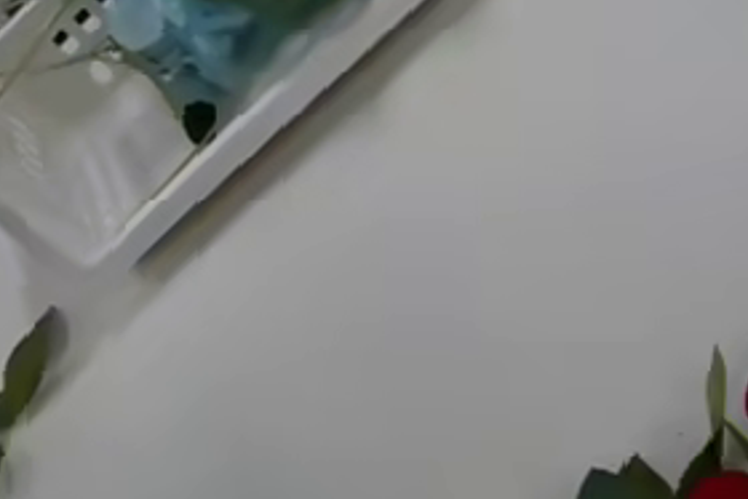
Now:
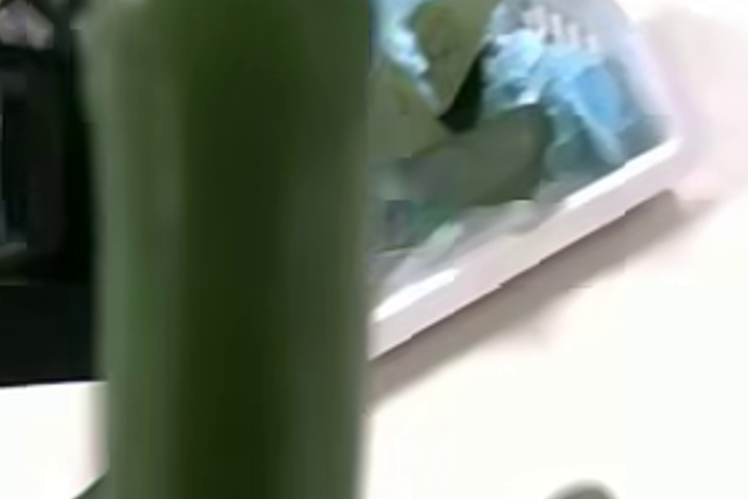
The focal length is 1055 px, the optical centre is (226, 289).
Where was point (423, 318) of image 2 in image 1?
[272, 125]
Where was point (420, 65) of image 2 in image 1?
out of view
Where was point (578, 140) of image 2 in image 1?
out of view
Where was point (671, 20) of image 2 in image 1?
out of view
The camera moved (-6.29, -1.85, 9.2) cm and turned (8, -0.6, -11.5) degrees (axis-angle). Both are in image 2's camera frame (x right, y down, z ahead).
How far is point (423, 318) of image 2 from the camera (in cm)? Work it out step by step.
Match in image 1: (272, 125)
Lens distortion: small
With the camera's turn undone = (272, 125) rotated by (-8, 0.6, 11.5) degrees = (299, 286)
Shift in x = 299 - 423 = -124 px
Pixels from centre = 299 - 226 = 73 px
Depth = (focal length * move right - pixels from centre * move ahead) / shift = (1055 * (-6.29) - 73 * 9.2) / (-124) = (-6635.95 - 671.6) / (-124) = -7307.55 / (-124) = 58.9 cm
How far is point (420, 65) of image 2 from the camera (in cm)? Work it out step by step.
Match in image 1: out of view, so can't triangulate
Estimated depth: about 64.0 cm
